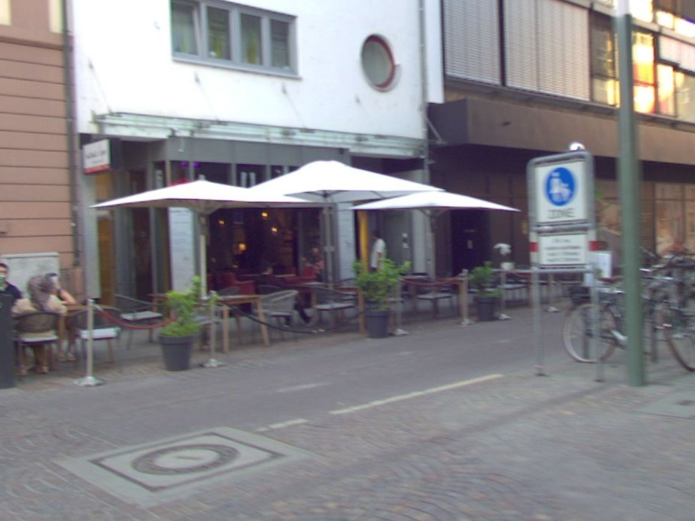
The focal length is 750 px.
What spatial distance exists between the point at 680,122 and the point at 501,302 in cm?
1745

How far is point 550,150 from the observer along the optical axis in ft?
64.7

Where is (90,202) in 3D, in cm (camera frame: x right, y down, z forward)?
(-430, -95, 1282)

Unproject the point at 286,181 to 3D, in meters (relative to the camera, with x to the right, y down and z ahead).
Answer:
(-1.01, -1.31, 12.79)

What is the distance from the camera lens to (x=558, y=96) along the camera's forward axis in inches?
860

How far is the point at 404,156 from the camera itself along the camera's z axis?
17.9m

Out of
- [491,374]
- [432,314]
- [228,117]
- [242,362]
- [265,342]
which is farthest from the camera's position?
[432,314]

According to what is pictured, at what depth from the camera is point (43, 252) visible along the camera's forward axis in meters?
12.3

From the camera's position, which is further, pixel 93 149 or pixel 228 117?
pixel 228 117

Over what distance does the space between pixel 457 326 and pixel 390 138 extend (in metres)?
5.81

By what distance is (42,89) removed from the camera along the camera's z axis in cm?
1230

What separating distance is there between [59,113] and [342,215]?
20.8 feet

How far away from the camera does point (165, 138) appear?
13.8 metres

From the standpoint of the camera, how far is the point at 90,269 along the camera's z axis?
12.8 metres

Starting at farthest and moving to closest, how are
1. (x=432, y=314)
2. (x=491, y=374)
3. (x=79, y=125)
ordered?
(x=432, y=314), (x=79, y=125), (x=491, y=374)

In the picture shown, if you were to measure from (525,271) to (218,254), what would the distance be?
7405 mm

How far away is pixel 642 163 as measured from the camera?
6657mm

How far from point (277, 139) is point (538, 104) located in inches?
380

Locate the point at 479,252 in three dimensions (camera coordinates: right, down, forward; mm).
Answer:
(3551, -216, 20026)

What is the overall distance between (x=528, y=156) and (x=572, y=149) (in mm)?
2557

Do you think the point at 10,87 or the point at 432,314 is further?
the point at 432,314

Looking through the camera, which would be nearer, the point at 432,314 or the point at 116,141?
the point at 116,141

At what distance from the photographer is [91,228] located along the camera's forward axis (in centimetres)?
1282
